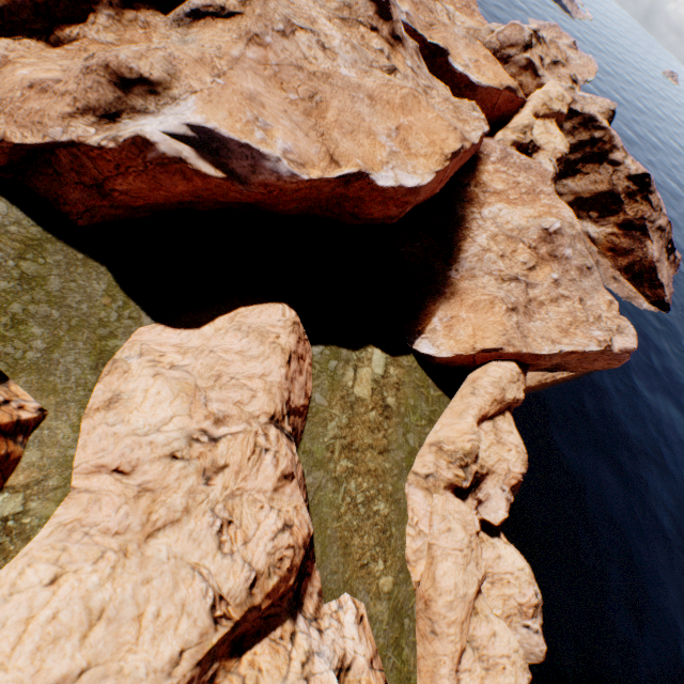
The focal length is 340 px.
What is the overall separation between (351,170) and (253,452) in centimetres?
1576

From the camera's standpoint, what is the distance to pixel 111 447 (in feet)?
41.0

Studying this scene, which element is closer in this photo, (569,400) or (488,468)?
(488,468)

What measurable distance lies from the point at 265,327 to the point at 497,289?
22078 mm

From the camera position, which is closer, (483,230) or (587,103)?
(483,230)

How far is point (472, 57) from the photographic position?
45125mm

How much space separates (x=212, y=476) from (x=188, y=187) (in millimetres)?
12781

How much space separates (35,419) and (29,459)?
4.75 ft

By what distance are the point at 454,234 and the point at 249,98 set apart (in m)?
23.1

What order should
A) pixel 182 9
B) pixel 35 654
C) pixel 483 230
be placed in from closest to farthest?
pixel 35 654, pixel 182 9, pixel 483 230

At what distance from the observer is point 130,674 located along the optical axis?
1014 centimetres

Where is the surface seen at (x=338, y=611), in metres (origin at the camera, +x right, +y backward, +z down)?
(-0.18, -16.12, 12.72)

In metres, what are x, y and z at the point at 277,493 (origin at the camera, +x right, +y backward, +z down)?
(-2.67, -14.12, 6.25)

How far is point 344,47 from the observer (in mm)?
25844

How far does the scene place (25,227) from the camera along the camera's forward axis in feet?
48.1

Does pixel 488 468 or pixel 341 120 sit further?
pixel 488 468

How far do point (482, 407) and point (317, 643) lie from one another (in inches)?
680

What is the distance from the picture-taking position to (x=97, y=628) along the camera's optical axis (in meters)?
10.1

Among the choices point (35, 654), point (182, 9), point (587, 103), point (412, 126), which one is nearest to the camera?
point (35, 654)

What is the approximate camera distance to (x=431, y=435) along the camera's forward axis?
81.7 feet

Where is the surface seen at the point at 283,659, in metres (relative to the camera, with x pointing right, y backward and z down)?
(-2.19, -12.85, 11.95)

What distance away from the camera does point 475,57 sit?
4531 cm

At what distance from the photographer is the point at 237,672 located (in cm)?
1202
